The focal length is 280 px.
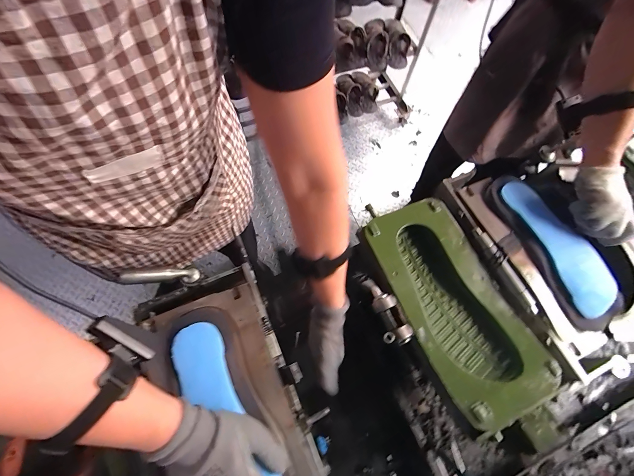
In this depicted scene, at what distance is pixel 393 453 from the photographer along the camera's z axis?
0.509 m

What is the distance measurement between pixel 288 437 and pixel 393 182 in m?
1.374

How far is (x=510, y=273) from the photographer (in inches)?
19.10

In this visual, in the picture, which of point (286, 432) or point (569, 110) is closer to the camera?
point (286, 432)

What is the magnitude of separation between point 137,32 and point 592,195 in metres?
0.661

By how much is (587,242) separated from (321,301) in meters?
0.477

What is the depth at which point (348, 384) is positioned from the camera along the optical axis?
529 mm

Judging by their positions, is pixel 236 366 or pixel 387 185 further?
pixel 387 185

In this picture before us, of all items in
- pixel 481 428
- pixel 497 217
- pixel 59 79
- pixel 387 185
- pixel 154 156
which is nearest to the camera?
pixel 59 79

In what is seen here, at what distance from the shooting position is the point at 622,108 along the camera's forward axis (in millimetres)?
463

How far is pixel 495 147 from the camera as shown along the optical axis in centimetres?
96.5

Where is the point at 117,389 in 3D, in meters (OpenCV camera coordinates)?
(-0.187, 0.142, 0.265)

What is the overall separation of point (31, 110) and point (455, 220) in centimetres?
56.0

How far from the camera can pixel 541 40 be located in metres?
0.646

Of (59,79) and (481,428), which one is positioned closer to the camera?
(59,79)

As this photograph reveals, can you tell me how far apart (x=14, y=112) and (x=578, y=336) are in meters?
0.696

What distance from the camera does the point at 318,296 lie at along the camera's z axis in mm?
446

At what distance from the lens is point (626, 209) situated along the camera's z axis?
1.510ft

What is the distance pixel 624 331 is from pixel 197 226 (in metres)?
0.729

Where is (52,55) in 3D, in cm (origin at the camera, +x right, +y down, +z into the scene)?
(-13.4, -9.2, 14.2)

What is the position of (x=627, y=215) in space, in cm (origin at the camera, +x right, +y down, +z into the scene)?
(50.9, -3.6, 46.2)

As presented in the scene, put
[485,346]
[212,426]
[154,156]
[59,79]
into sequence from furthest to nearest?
[485,346]
[212,426]
[154,156]
[59,79]

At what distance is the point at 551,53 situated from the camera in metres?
0.674
